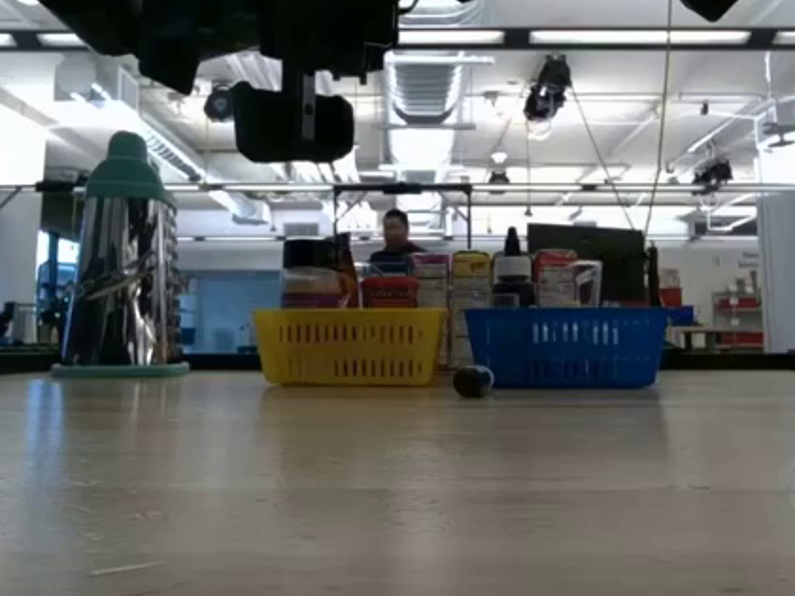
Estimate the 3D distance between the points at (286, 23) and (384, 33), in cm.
10.1
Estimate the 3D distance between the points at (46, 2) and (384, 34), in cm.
19.6
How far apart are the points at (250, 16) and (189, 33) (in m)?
0.062
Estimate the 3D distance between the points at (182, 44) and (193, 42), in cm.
1.1
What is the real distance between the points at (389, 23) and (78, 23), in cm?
18.8
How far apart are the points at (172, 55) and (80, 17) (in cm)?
5.4
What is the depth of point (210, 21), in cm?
33.9
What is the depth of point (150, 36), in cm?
38.1
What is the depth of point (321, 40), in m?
0.308
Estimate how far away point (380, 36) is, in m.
0.374
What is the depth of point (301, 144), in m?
0.314
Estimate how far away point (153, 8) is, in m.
0.367
